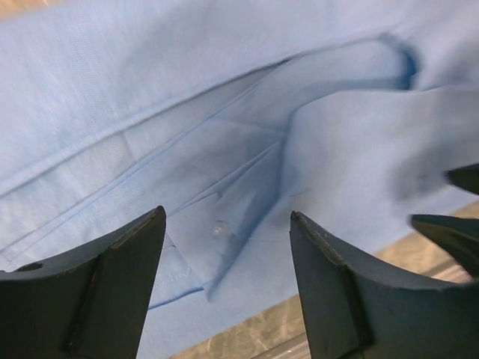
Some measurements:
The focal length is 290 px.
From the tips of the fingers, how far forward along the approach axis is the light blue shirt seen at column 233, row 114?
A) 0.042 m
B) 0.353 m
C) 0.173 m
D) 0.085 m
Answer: D
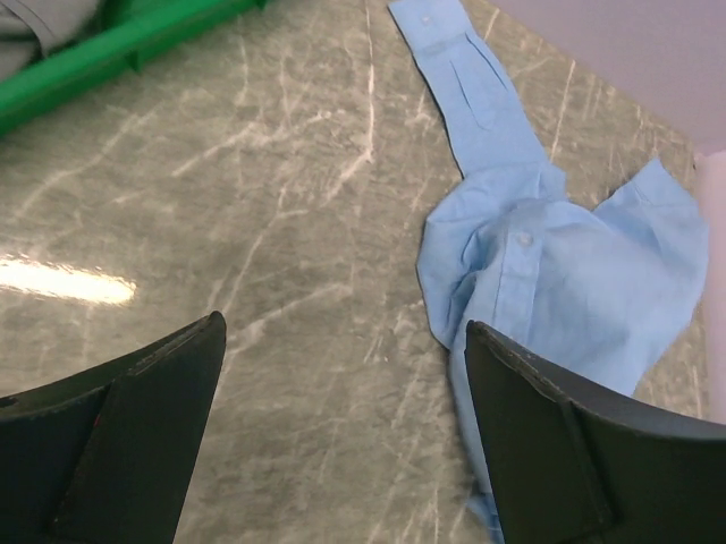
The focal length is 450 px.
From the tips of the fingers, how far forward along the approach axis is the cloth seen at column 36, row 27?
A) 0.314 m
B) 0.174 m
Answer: B
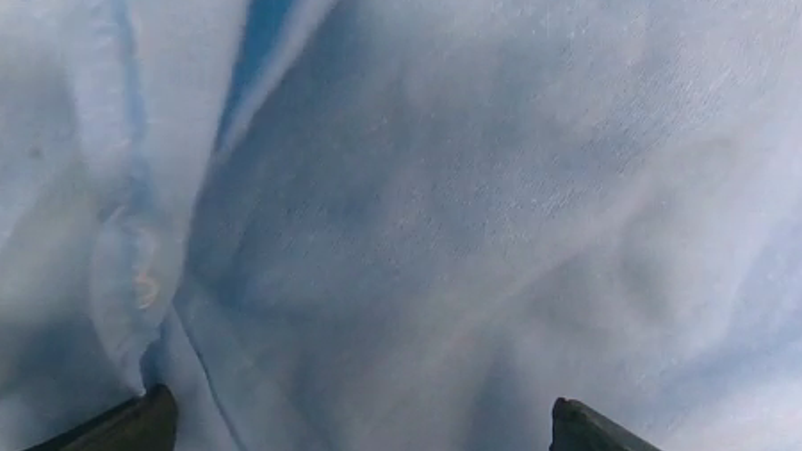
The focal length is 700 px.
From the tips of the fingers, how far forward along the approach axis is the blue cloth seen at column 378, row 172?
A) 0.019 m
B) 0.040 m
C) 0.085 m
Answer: B
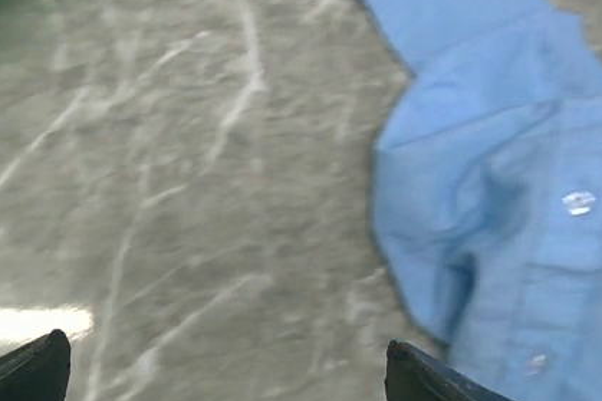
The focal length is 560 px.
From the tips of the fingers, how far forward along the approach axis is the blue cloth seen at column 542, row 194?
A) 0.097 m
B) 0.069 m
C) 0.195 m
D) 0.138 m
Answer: D
